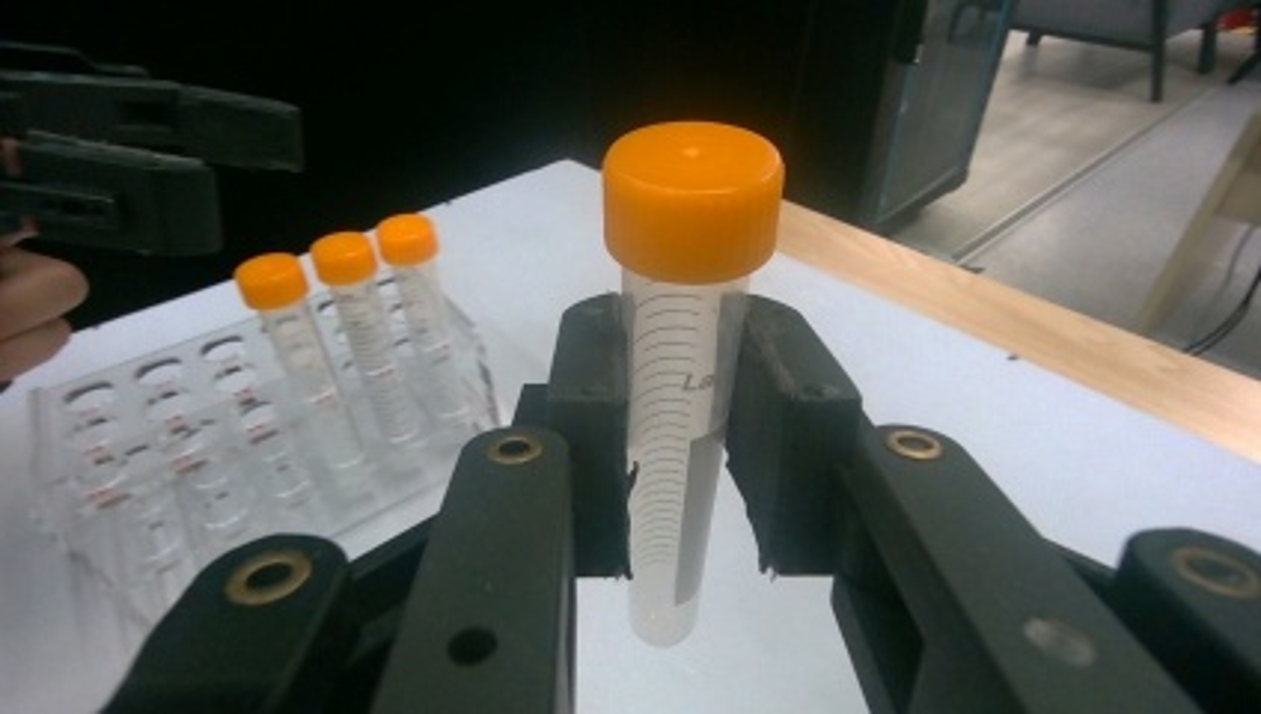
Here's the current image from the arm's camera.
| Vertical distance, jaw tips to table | 0.152 m. |
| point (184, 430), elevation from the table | 0.067 m. |
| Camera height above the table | 0.228 m. |
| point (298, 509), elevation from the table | 0.022 m. |
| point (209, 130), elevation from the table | 0.152 m. |
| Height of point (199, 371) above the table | 0.069 m. |
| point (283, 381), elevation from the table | 0.068 m. |
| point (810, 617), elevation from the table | 0.000 m. |
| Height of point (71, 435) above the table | 0.069 m. |
